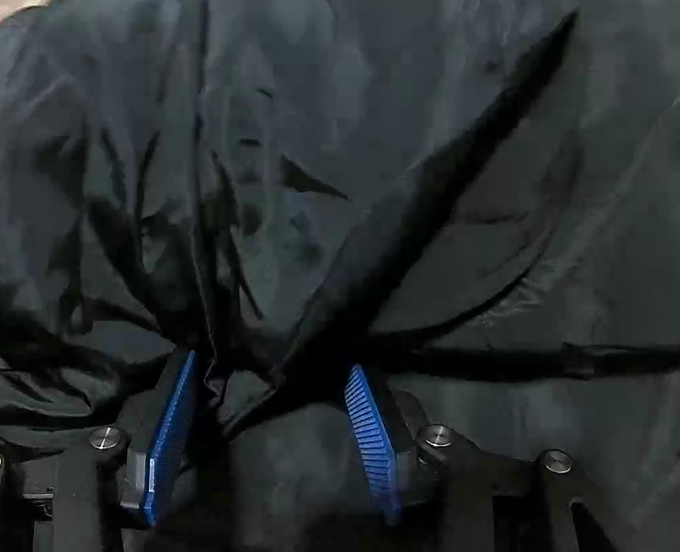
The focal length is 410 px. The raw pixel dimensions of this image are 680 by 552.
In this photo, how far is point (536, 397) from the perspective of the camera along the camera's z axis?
0.343 feet

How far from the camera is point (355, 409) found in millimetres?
104

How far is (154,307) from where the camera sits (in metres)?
0.115

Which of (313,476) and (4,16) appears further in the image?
(4,16)

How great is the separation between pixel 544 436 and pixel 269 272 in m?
0.091

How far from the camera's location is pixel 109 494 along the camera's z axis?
0.058m

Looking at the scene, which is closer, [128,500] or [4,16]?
[128,500]

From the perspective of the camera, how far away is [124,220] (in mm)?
116

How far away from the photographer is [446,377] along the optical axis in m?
0.114

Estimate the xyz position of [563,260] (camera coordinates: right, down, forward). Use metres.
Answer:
(0.068, -0.004, 0.112)

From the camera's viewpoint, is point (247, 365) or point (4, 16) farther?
point (4, 16)

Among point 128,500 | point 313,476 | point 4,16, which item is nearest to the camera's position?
point 128,500

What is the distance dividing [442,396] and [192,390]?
0.068m

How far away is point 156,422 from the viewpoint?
77 millimetres

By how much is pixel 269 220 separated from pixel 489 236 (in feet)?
0.211

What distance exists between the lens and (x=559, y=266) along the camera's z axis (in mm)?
112

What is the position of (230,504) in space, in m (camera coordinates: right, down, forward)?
(-0.028, 0.064, 0.099)

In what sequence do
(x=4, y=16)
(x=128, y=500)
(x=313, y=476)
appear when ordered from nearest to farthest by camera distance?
1. (x=128, y=500)
2. (x=313, y=476)
3. (x=4, y=16)

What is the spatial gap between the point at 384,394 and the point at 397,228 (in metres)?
0.044

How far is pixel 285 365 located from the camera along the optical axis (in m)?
0.110

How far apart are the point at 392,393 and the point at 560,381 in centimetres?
5.4

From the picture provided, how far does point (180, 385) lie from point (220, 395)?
0.074ft

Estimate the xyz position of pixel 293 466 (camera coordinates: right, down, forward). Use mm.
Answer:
(-11, 53, 104)
